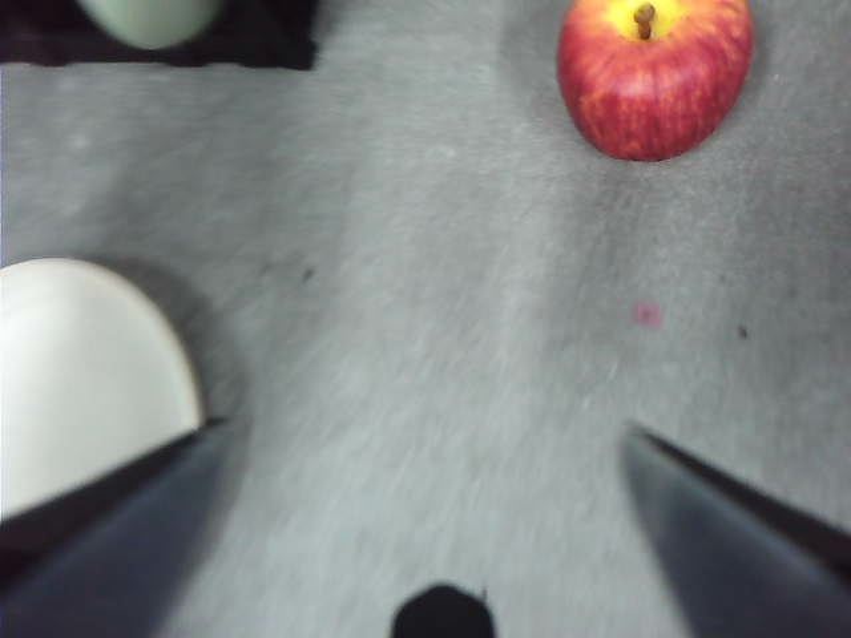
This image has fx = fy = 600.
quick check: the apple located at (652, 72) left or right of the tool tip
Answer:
Right.
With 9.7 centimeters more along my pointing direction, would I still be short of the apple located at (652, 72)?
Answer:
Yep.
